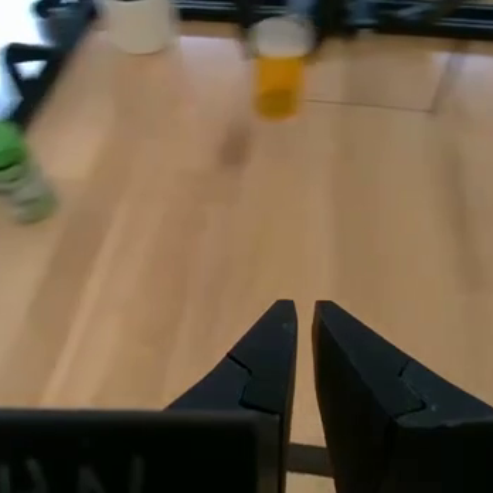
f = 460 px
In inches, what is the displacement from the camera's optical center to the green-capped bottle? Use the axes x right, y down, z forward. [-9.3, -2.7, 16.4]
